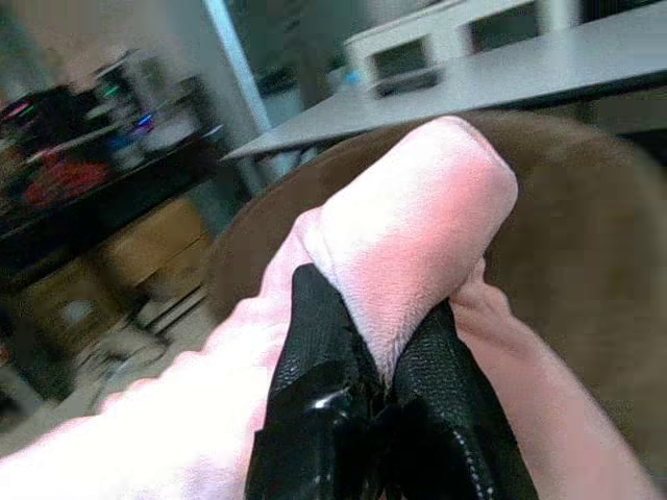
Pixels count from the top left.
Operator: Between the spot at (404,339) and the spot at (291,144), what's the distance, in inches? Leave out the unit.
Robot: 41.7
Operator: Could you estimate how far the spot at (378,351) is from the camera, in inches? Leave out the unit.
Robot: 2.6
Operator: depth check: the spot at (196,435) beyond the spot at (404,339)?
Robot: Yes
